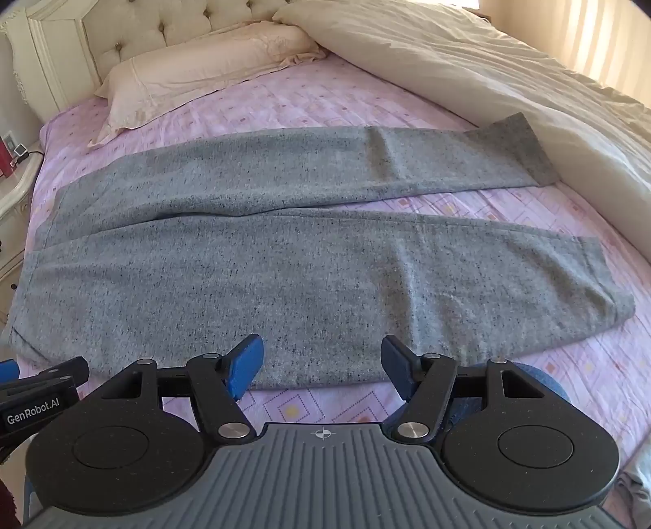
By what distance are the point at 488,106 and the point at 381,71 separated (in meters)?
0.280

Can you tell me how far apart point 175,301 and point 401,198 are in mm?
279

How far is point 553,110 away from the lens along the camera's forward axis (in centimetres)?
40.0

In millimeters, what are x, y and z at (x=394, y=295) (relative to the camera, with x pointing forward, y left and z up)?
(271, -65, -18)

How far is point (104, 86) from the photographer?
26.32 inches

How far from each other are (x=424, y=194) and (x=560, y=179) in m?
0.285

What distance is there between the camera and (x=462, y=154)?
41.3cm

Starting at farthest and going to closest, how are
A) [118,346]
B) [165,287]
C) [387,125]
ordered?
[387,125], [165,287], [118,346]

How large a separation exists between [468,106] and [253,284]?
1.671ft

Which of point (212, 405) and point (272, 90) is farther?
point (272, 90)

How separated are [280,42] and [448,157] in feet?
2.054

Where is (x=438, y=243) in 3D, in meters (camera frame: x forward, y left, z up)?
(0.304, -0.122, 0.032)

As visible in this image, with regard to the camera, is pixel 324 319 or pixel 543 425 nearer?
pixel 543 425

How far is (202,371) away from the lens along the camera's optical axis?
0.084 meters

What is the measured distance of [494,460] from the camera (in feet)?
0.145

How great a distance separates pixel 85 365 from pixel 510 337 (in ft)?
1.132

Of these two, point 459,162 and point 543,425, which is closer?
point 543,425

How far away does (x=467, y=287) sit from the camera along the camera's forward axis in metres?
0.273

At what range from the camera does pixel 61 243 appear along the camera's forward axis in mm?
323

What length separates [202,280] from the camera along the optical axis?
0.289m

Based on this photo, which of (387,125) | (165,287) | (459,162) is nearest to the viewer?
(165,287)

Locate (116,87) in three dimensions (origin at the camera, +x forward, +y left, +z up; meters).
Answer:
(0.510, 0.502, 0.457)

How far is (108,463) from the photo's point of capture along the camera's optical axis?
40mm
